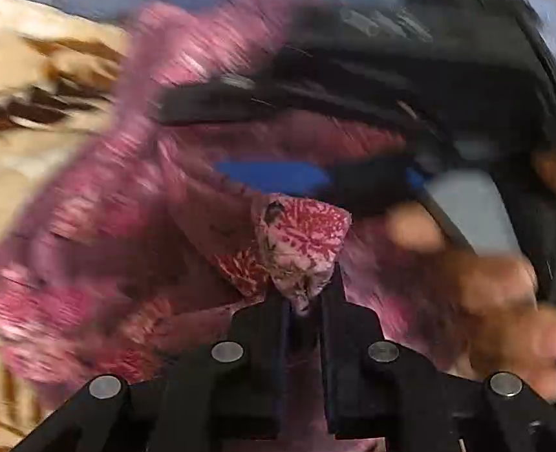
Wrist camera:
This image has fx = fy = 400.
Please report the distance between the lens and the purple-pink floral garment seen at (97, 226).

I'd say 17.0 cm.

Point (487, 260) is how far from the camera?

Point (487, 260) sits about 12.0 cm away.

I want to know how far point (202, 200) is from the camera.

The depth is 17.8 cm.

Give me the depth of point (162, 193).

Around 18.3 cm.

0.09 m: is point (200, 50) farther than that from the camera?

yes

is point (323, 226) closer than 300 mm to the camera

yes

